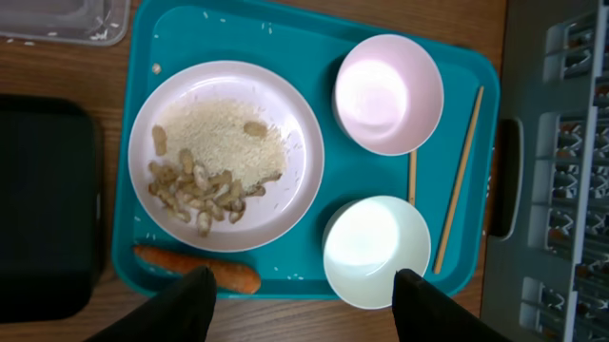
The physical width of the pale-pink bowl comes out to 113 millimeters.
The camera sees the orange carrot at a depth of 302 millimeters.
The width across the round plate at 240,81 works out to 186 millimeters.
